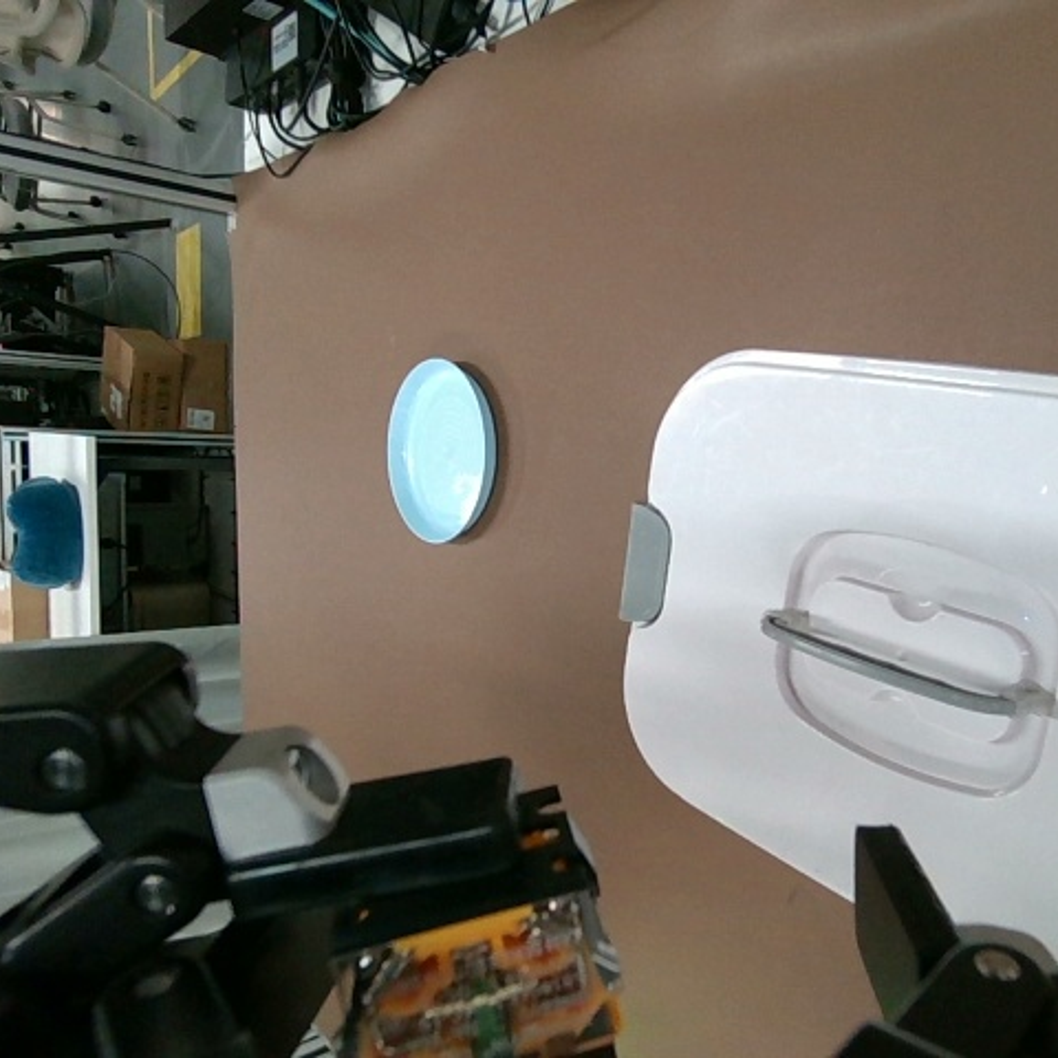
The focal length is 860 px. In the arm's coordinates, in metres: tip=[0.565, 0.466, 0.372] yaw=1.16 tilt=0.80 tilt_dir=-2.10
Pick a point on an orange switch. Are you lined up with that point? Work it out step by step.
Orange switch: pixel (479, 988)
Going straight down, the gripper lands at: (1043, 674)
Gap right in the picture ≈ 0.021 m (measured parallel to the ground, though from here the point appears left of the landing spot)
Gap up in the picture ≈ -0.003 m
Picture right, in the arm's axes = (cos(yaw), sin(yaw)) = (cos(1.16), sin(1.16)) = (0.399, 0.917)
Picture up, in the arm's axes = (-sin(yaw), cos(yaw)) = (-0.917, 0.399)
Move = gap right · picture right + gap up · picture up = 0.021 · (0.399, 0.917) + (-0.003) · (-0.917, 0.399) = (0.011, 0.018) m
Target = tip + move = (0.565, 0.466) + (0.011, 0.018) = (0.576, 0.484) m
Distance to move = √(0.011² + 0.018²) = 0.021 m
Lined up (within 0.02 m)? 0.021 ≥ 0.02, so no
